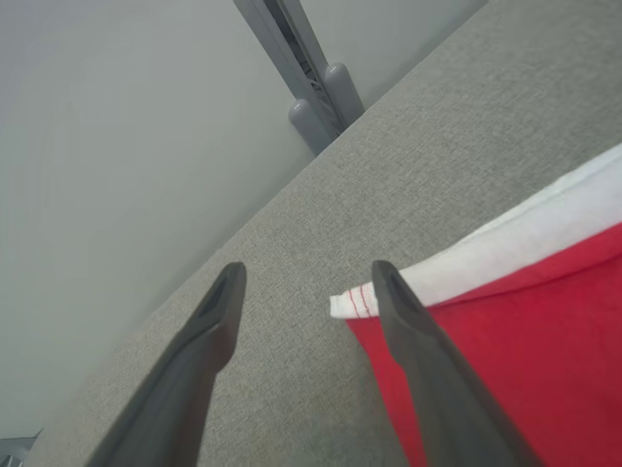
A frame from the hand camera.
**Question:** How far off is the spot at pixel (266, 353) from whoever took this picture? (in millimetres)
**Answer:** 192 mm

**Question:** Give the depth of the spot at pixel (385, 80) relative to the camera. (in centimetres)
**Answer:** 56 cm

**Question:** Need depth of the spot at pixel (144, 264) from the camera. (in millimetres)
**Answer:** 529 mm

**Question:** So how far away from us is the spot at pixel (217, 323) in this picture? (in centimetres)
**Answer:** 8 cm

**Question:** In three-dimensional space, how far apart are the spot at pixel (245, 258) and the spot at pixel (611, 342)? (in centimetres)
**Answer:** 21 cm

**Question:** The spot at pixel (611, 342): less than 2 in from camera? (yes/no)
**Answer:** no

